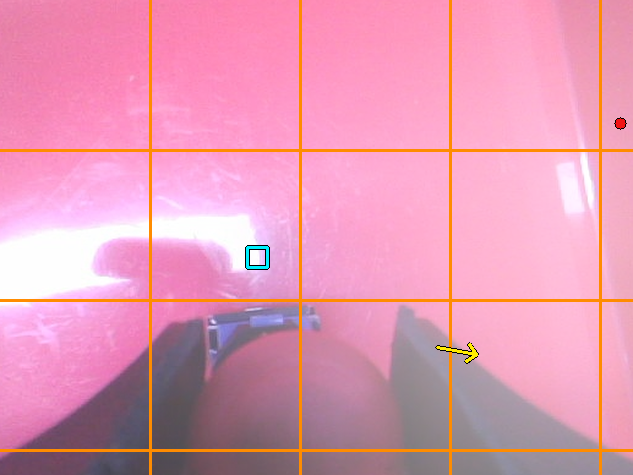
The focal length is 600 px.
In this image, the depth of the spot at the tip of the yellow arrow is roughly 194 mm.
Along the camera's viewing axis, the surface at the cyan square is 179 mm out.
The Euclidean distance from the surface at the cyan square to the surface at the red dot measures 125 mm.
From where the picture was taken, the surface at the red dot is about 198 mm away.
